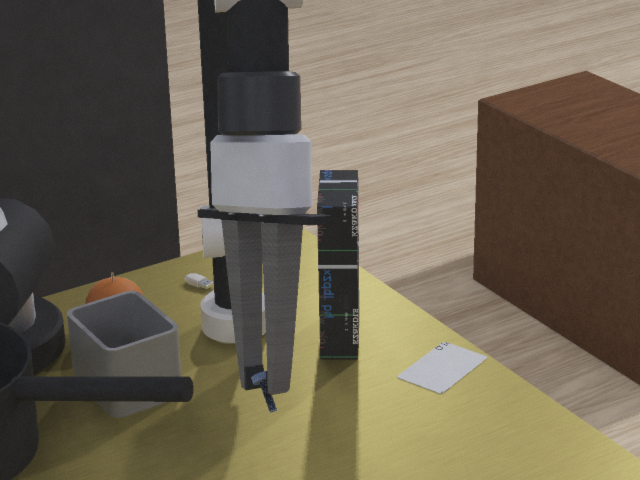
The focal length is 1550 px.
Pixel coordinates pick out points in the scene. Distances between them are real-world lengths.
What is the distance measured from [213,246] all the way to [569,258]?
145.9 cm

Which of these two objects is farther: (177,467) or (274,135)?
(177,467)

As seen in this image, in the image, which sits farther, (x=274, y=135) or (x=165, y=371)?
(x=165, y=371)

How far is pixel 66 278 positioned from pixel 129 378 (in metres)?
0.820

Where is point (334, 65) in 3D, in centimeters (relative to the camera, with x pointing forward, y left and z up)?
(436.1, -4.1, 49.0)

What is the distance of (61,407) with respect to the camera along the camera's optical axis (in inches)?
59.46

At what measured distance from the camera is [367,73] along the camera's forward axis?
429.9cm

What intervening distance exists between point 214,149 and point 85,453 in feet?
1.522

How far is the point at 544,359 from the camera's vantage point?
2.918 meters

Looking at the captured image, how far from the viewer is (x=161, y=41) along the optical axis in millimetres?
2074

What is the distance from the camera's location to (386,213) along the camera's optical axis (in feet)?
11.473

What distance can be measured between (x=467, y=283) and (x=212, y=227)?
168.6 cm

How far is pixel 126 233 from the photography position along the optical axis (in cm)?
215.8

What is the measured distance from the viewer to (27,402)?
1.405 m

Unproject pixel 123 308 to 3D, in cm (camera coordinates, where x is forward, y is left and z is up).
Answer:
(156.3, 19.8, -6.9)

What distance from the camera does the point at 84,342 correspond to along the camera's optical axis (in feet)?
4.923
